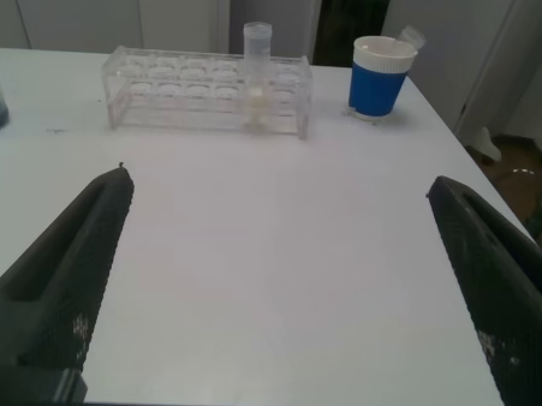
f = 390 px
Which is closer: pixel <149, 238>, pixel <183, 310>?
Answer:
pixel <183, 310>
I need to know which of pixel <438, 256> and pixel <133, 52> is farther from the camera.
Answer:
pixel <133, 52>
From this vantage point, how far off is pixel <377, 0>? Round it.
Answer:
roughly 2.34 m
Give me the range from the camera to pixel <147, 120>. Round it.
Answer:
roughly 0.47 m
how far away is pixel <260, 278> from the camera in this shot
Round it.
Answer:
roughly 0.31 m
